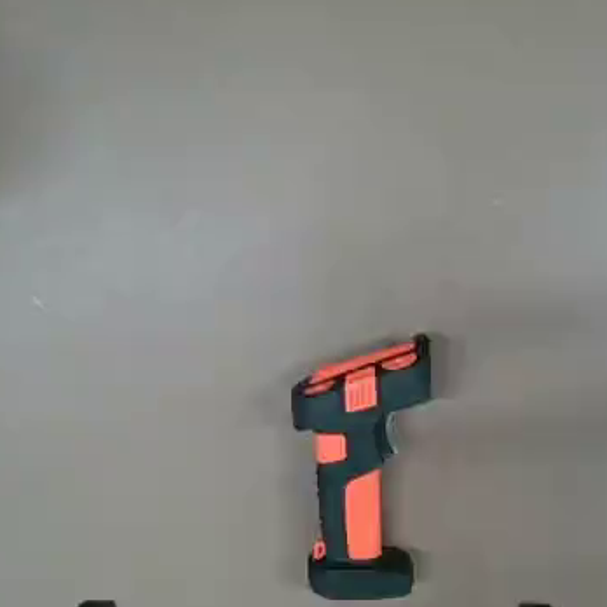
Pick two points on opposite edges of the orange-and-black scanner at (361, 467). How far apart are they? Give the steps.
Actual size ~ 18.6 cm
Endpoints: (361, 353), (361, 599)
Size in pixels = 599 - 353 = 246 px
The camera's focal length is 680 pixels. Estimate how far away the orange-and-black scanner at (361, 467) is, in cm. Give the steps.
Distance from the camera = focal length * actual size / size in pixels = 680 * 18.6 / 246 = 51.4 cm
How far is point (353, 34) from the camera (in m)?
0.470
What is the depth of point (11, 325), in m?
0.504
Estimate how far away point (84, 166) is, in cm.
48.6
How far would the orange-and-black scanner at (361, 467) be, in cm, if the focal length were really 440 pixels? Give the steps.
Distance from the camera = focal length * actual size / size in pixels = 440 * 18.6 / 246 = 33.3 cm
